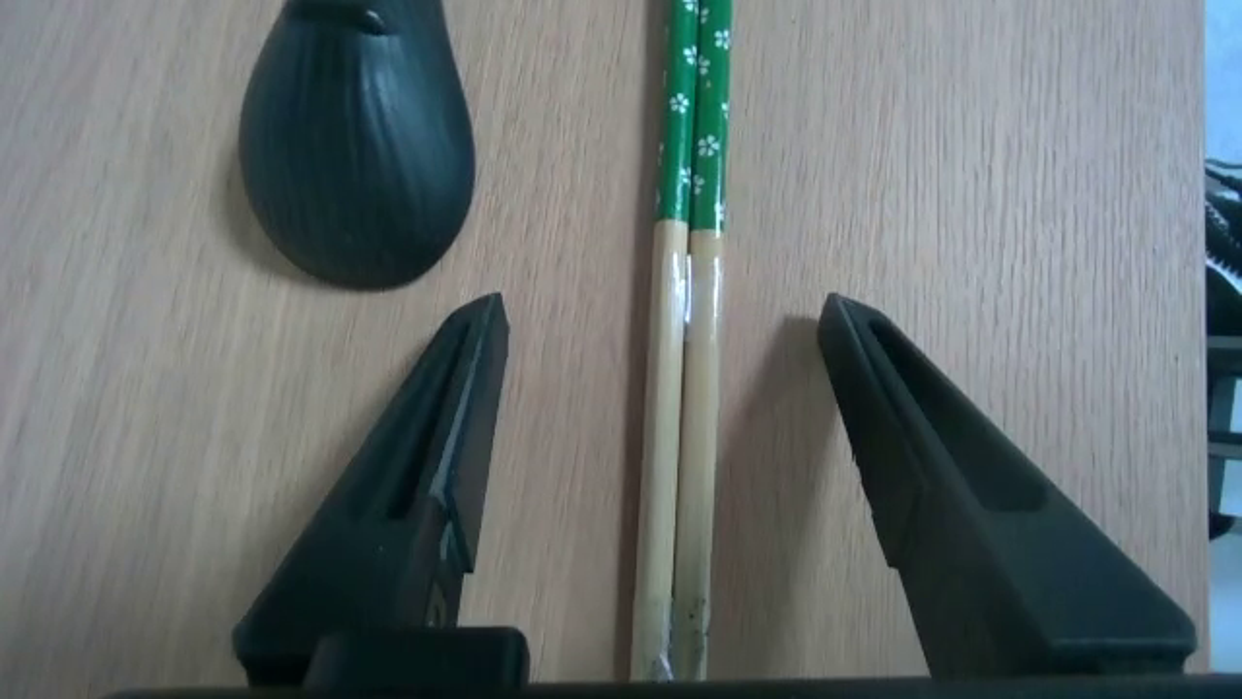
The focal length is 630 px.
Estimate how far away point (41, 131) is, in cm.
12.2
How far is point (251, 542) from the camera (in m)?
0.121
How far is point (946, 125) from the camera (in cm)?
13.1
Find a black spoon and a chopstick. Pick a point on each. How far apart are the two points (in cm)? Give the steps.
Black spoon: at (356, 148), depth ≈ 10.4 cm
Chopstick: at (662, 424), depth ≈ 12.1 cm
Offset across the image ≈ 7.0 cm
Depth offset = 12.1 − 10.4 = 1.7 cm
Straight-line distance = √(offset across the image² + depth offset²) = √(7.0² + 1.7²) = 7.2 cm
